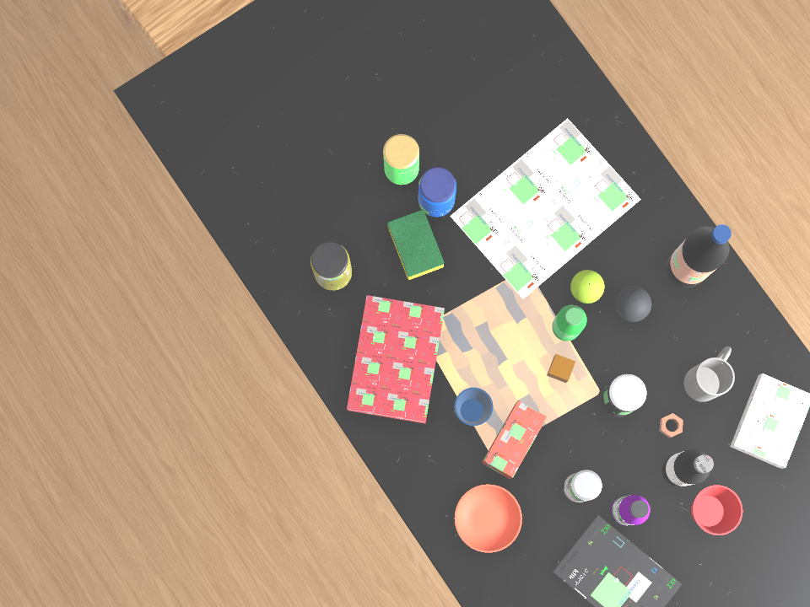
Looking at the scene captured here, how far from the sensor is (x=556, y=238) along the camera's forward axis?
261.3cm

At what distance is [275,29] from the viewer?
2685 mm

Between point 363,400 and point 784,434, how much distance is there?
76.9 cm

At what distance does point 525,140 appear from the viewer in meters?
2.646

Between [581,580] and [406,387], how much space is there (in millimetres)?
470

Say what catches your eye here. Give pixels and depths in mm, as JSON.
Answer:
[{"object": "sponge", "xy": [415, 244], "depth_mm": 2576}]

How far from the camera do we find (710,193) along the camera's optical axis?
3.328 metres

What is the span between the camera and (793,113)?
11.027 feet

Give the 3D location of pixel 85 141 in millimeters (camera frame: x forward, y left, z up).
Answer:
(3355, 774, 394)

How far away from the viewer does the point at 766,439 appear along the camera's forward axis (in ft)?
8.257

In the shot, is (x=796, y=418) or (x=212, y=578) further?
(x=212, y=578)

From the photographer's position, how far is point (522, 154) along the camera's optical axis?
2.642 metres

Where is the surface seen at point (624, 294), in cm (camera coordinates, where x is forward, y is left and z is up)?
(253.9, -40.3, 1.6)

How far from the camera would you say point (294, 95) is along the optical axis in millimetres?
2663

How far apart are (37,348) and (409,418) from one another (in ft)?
3.797

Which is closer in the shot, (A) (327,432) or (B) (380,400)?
(B) (380,400)

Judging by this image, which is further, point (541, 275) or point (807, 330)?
point (807, 330)

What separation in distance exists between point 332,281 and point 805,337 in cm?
132.9
